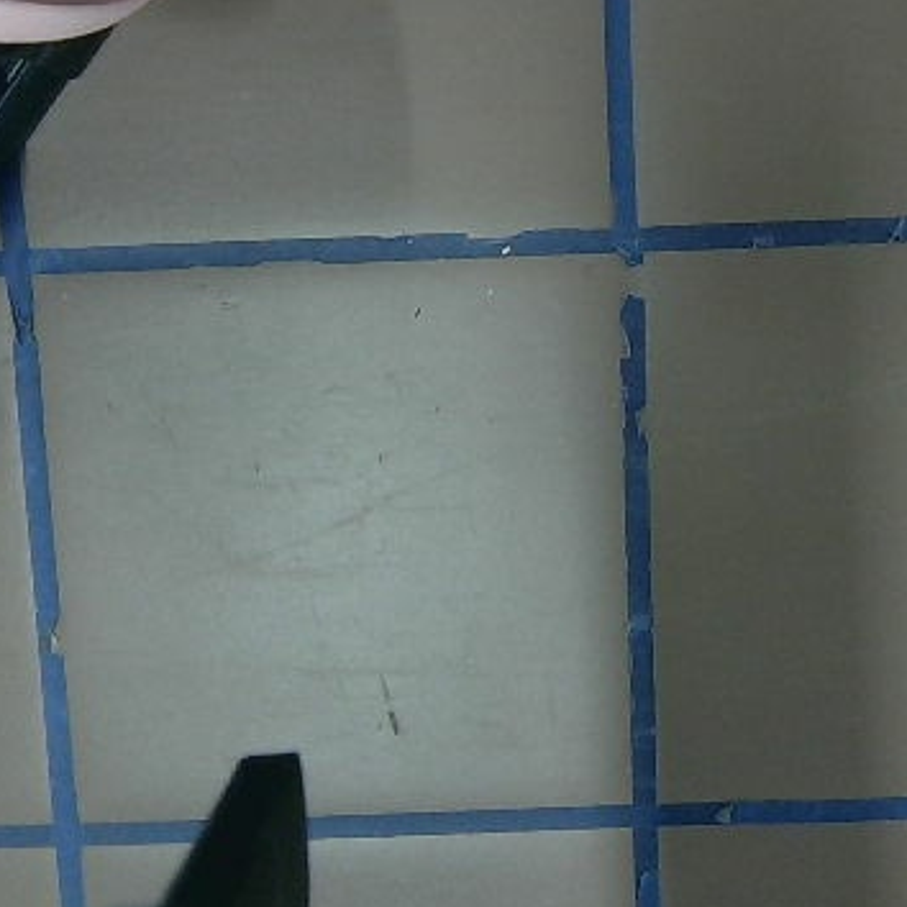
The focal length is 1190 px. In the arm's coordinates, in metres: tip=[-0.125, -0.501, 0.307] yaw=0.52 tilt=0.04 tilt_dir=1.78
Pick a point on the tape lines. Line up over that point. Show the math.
Tape lines: pixel (616, 244)
Going straight down, the gripper lands at: (594, 433)
Gap right in the image: about 0.010 m
Gap up in the image: about 0.075 m
Image right, in the arm's axes = (cos(yaw), sin(yaw)) = (cos(0.52), sin(0.52)) = (0.868, 0.497)
Image up, in the arm's axes = (-sin(yaw), cos(yaw)) = (-0.497, 0.868)
Move = gap right * image right + gap up * image up = 0.010 * (0.868, 0.497) + 0.075 * (-0.497, 0.868) = (-0.029, 0.070) m
Target = tip + move = (-0.125, -0.501) + (-0.029, 0.070) = (-0.154, -0.431) m
Distance to move = sqrt((-0.029)^2 + 0.070^2) = 0.076 m
Lined up before moving (within 0.02 m)? 0.076 >= 0.02, so no
